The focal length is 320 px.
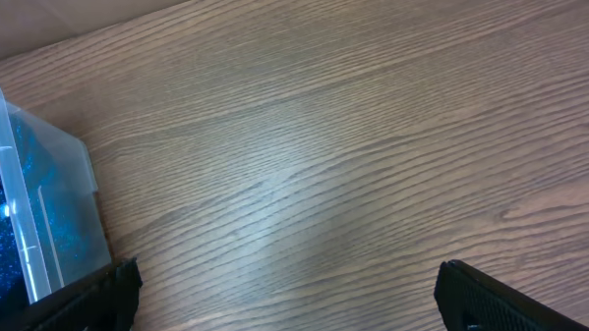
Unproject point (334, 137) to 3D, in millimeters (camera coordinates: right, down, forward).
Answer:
(47, -32, 375)

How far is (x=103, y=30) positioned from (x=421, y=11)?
40.7 centimetres

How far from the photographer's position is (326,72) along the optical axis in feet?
1.274

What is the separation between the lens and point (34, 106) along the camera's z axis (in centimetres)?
38.3

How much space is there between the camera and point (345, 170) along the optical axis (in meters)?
0.369

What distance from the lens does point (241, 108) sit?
1.251 ft

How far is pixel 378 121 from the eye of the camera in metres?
0.378

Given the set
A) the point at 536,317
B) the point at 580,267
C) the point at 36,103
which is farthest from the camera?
the point at 36,103

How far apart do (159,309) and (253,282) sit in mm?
106

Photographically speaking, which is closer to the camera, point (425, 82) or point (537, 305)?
point (537, 305)

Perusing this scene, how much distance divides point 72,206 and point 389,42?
15.92 inches

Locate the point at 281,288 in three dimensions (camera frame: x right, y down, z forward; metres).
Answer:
(-0.014, 0.134, 0.348)

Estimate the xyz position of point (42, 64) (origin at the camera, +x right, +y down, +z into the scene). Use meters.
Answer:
(-0.320, -0.129, 0.392)

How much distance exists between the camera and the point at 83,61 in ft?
1.287

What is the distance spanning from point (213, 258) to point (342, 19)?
0.329 m

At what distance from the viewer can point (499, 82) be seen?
385mm

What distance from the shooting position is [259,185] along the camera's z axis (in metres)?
0.366

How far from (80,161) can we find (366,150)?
0.331 m

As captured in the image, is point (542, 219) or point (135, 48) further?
point (135, 48)

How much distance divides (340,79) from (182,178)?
0.222 m

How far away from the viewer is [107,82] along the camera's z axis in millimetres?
387

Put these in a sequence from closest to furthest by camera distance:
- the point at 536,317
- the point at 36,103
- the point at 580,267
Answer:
the point at 536,317 → the point at 580,267 → the point at 36,103

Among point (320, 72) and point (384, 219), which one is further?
point (320, 72)
